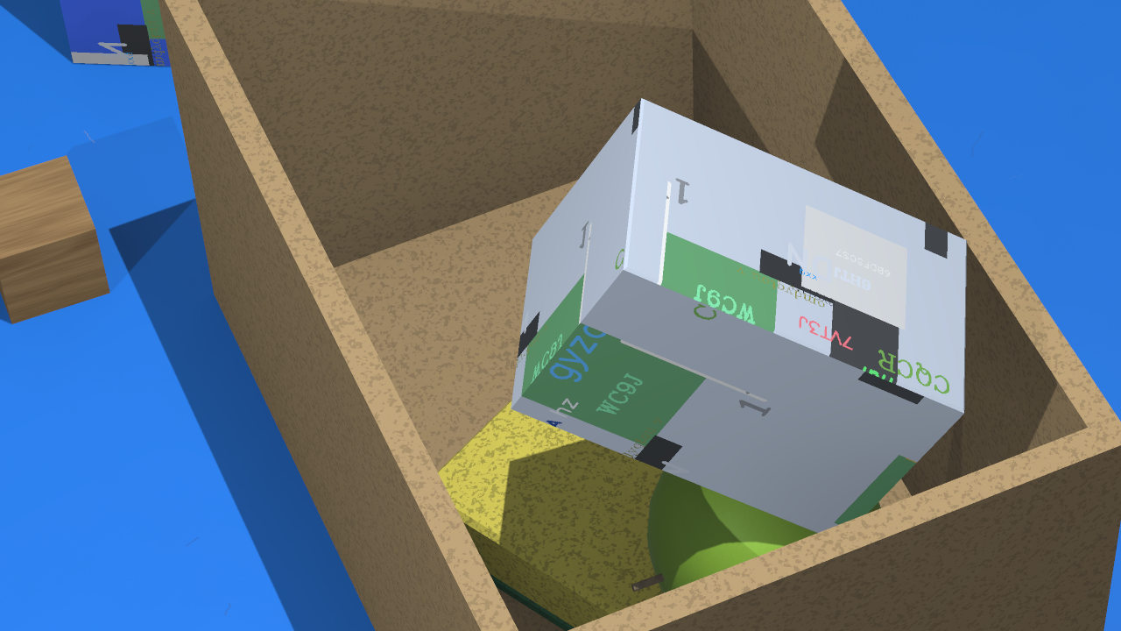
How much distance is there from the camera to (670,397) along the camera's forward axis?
1.04 metres

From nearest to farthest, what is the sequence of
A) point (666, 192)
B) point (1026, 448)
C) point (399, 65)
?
1. point (666, 192)
2. point (1026, 448)
3. point (399, 65)

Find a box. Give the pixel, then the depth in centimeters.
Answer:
(743, 322), 101.0 centimeters

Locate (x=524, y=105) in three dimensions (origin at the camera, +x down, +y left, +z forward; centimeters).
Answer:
(-7.6, 1.3, 128.2)

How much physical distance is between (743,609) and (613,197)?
125 mm

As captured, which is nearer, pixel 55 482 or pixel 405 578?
pixel 405 578

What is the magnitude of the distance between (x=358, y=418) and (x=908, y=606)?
6.97 inches

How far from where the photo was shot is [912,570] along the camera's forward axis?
1046 millimetres

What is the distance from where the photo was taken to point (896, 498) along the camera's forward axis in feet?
4.05

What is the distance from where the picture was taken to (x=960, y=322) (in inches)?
41.43

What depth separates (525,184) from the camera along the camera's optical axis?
4.320 ft

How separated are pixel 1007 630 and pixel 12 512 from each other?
366 millimetres

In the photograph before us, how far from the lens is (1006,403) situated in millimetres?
1107

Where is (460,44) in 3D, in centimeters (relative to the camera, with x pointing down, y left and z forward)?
(-9.5, 3.5, 124.3)

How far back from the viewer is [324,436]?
1167mm

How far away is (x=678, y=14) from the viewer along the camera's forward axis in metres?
1.28

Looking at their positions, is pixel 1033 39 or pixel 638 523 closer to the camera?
pixel 638 523

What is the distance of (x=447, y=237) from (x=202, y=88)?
18.2 cm
